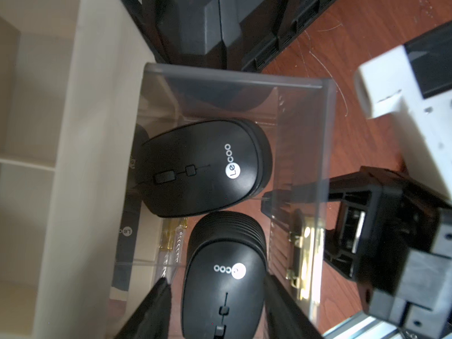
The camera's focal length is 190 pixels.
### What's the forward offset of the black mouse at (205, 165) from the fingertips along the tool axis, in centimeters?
I'd say 5.3 centimeters.

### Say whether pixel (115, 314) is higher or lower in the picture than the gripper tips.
In the picture, pixel (115, 314) appears lower than the gripper tips.

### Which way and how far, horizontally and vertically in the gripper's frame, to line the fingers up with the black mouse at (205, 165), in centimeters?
You'd move 0.9 centimeters left and 3.6 centimeters up.

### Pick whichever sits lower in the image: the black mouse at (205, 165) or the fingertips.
The fingertips are lower in the image.

